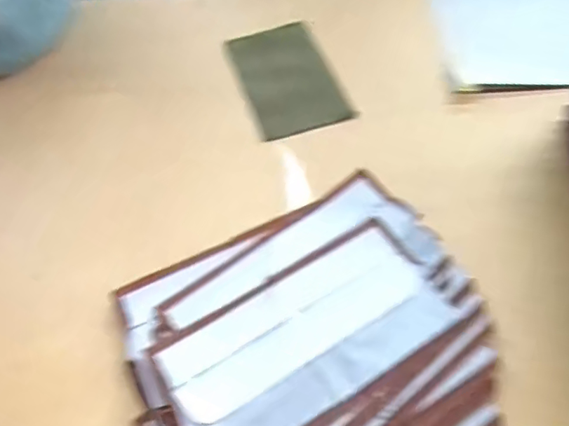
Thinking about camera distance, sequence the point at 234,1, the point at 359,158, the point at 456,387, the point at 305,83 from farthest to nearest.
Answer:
the point at 234,1 > the point at 305,83 > the point at 359,158 > the point at 456,387

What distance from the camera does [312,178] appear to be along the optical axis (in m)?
0.55

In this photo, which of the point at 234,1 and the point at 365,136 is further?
the point at 234,1

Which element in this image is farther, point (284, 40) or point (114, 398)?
point (284, 40)

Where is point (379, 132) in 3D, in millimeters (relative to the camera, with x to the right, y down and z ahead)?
(103, -87, 577)

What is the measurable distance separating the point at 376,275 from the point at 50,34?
0.52 metres

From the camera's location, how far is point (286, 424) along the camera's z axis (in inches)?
15.34

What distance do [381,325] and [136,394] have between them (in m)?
0.20

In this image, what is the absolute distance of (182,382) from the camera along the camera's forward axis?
0.41 m

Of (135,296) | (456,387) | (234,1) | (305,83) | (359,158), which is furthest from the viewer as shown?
(234,1)

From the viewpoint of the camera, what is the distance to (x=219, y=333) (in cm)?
42.9

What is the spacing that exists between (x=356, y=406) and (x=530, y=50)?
0.48 metres

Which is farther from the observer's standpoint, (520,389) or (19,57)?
(19,57)

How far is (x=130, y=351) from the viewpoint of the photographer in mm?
437

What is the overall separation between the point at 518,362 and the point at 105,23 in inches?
23.97

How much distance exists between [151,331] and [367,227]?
0.21 metres

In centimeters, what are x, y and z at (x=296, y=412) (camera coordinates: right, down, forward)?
(0.9, 14.7, 39.4)

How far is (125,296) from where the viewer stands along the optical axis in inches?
18.21

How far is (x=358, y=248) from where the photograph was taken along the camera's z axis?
1.546 feet

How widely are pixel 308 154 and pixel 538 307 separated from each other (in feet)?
0.86

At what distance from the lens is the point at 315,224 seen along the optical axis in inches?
19.07

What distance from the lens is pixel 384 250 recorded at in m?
0.47

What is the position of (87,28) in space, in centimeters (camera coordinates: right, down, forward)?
(-25.2, -23.6, 68.2)
